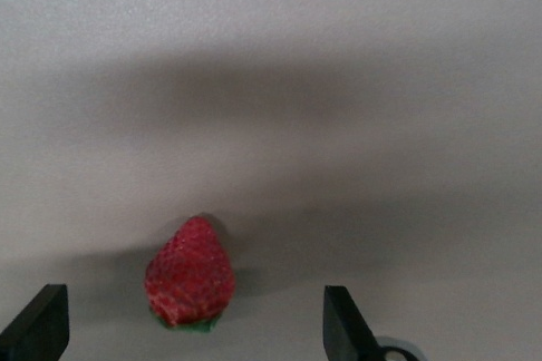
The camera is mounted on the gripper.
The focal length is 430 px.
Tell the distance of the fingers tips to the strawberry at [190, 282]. 19 mm
